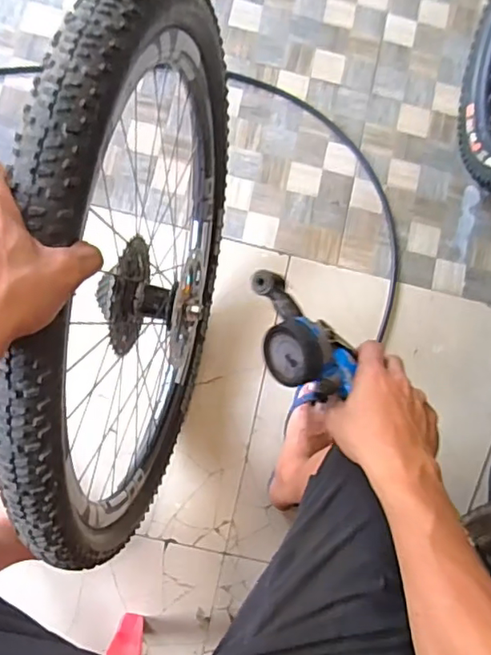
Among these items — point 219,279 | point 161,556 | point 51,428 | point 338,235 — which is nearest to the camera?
point 51,428

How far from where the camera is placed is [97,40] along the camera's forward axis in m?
0.46

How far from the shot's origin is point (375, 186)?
1238 mm

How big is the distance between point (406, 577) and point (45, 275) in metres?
0.36

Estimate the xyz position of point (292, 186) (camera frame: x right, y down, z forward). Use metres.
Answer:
(0.097, -0.278, 1.221)

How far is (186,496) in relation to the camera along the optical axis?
3.320 ft

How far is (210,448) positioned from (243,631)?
544 millimetres

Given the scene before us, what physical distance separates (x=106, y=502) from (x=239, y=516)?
37.3 centimetres

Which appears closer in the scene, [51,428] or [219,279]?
[51,428]

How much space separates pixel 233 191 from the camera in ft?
3.93

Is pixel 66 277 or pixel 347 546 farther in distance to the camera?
pixel 347 546

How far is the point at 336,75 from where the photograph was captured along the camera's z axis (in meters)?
1.31

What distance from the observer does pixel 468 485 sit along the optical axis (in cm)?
106.6

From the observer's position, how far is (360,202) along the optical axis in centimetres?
121.8

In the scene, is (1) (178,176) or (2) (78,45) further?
(1) (178,176)

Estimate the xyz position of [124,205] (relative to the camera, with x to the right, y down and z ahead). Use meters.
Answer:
(-0.242, -0.235, 1.193)

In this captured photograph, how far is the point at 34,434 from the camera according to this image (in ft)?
1.43

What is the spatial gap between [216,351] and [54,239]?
67.3cm

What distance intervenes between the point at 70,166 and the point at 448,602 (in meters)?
0.42

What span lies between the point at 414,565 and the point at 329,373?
0.20m

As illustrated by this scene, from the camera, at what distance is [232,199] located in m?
1.19

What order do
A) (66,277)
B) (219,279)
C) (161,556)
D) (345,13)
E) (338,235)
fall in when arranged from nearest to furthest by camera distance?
(66,277) → (161,556) → (219,279) → (338,235) → (345,13)

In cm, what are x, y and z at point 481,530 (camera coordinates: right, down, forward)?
(35.0, 30.0, 79.2)
